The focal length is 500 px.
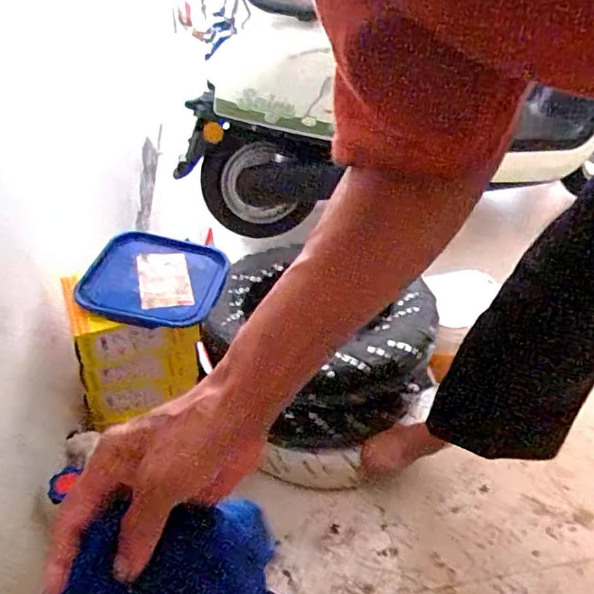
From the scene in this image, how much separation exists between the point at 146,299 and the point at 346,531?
1.749 feet

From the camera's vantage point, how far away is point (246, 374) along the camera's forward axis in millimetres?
280

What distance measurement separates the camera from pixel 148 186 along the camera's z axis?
217.8 cm

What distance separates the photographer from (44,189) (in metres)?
1.170

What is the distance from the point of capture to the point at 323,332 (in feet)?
1.013

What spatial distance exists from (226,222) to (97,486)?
136.5cm

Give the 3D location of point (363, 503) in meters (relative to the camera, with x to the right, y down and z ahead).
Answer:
(0.122, 0.379, 0.909)

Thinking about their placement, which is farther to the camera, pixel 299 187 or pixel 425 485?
pixel 299 187

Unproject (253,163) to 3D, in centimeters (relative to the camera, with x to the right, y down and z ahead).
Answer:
(-13.7, -41.5, 157.7)

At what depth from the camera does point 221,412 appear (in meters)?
0.269

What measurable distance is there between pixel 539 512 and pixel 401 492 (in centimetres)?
24.2

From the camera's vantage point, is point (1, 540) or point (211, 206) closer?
point (1, 540)

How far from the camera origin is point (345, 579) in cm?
80.4

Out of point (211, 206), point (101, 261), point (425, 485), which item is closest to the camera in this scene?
point (101, 261)

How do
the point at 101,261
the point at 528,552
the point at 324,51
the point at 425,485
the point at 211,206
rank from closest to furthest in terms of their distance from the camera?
the point at 101,261
the point at 528,552
the point at 425,485
the point at 324,51
the point at 211,206

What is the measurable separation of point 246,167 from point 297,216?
235 millimetres

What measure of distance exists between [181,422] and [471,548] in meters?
0.783

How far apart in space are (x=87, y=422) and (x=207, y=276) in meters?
0.313

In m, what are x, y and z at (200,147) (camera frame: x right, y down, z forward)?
(-0.292, -0.450, 1.513)

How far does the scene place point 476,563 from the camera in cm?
83.1

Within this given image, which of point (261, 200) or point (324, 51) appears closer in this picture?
point (324, 51)

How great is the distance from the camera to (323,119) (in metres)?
1.343

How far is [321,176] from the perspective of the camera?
65.44 inches
